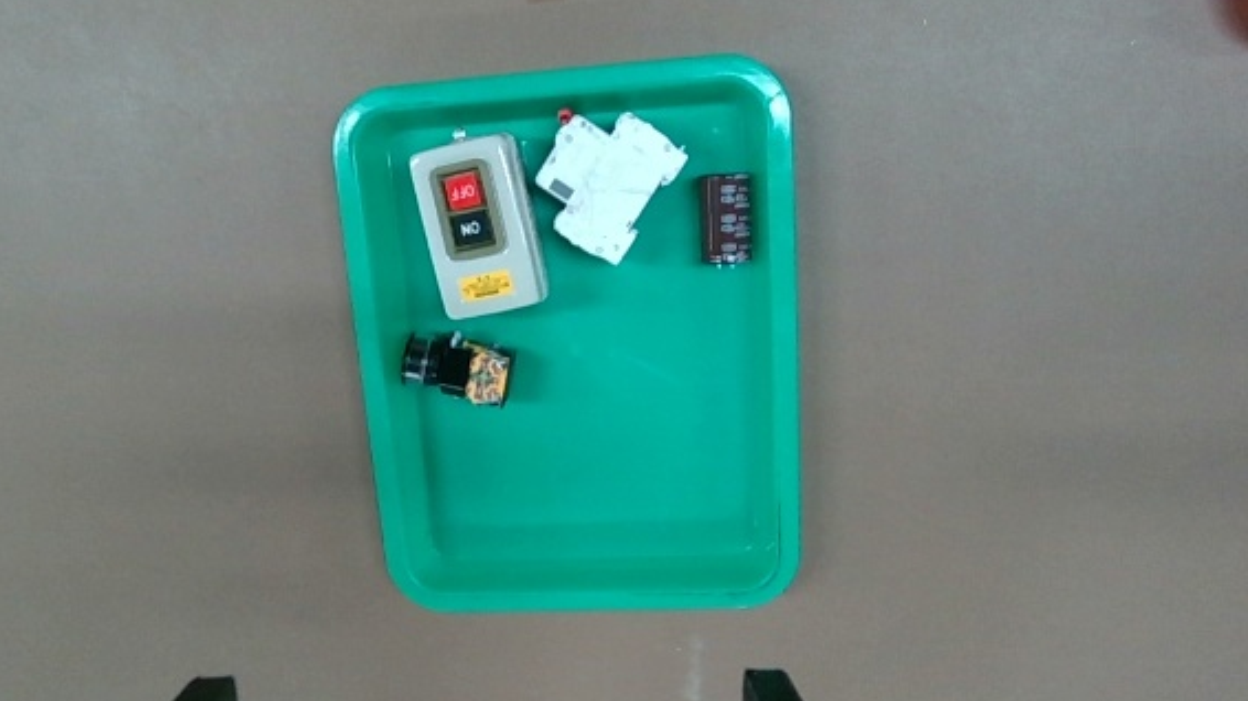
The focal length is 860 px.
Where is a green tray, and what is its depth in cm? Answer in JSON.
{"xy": [633, 479], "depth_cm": 55.2}
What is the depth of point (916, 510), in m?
0.534
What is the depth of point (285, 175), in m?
0.533
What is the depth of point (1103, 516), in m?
0.520
